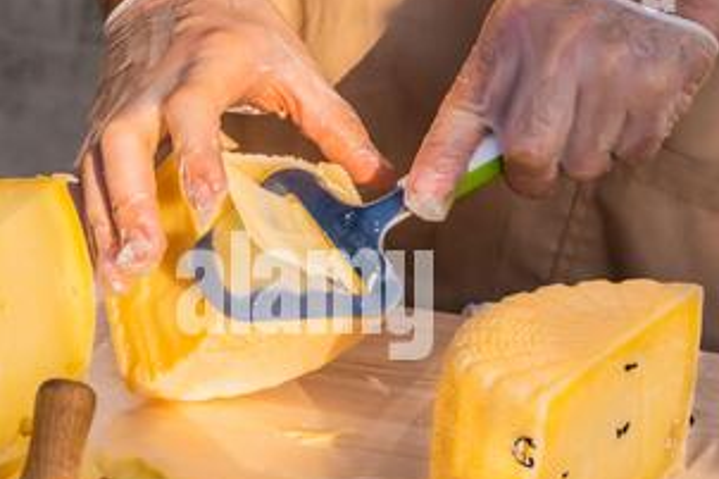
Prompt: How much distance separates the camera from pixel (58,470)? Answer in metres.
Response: About 0.926 metres

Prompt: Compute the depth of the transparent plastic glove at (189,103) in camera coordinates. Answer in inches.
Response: About 46.4 inches

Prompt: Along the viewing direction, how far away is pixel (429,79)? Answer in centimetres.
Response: About 143.7 centimetres

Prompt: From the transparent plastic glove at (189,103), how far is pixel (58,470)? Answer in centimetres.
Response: About 30.0 centimetres

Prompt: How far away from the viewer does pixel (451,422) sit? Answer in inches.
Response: About 41.3 inches

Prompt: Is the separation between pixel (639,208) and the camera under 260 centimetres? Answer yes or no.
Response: Yes

